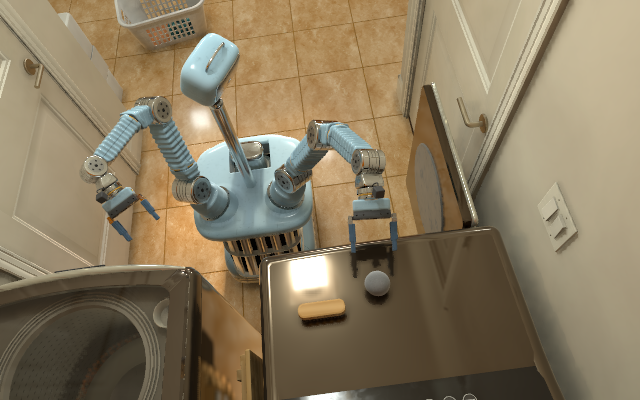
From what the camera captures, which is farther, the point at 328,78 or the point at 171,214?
the point at 328,78

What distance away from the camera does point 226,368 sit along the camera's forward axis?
4.753ft

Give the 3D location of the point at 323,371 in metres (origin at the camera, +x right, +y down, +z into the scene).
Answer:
(0.008, 0.411, 1.079)

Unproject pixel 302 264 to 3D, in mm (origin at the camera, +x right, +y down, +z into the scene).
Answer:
(-48, 177, 1233)

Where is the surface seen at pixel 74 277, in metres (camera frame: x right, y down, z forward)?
(-0.702, 0.221, 1.285)

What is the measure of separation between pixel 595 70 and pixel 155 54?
114.99 inches

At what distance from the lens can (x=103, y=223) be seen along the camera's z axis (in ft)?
7.272

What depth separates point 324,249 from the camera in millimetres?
1254

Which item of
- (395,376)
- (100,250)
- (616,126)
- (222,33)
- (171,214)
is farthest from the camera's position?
(222,33)

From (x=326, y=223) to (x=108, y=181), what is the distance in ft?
4.167

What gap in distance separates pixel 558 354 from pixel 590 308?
24.2cm

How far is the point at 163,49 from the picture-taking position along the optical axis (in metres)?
3.134

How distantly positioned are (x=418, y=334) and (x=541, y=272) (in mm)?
372

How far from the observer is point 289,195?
1788 millimetres

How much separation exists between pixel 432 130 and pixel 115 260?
1682 millimetres

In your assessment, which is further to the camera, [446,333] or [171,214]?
[171,214]

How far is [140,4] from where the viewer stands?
314.0 centimetres

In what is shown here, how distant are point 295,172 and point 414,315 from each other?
0.740 metres

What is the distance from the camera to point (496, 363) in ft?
3.455

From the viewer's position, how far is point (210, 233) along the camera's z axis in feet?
6.141

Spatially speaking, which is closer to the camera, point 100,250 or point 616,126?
point 616,126

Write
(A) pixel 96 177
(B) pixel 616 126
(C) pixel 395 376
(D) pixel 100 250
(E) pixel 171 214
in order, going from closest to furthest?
1. (B) pixel 616 126
2. (C) pixel 395 376
3. (A) pixel 96 177
4. (D) pixel 100 250
5. (E) pixel 171 214

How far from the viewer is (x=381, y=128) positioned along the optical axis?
8.769 feet
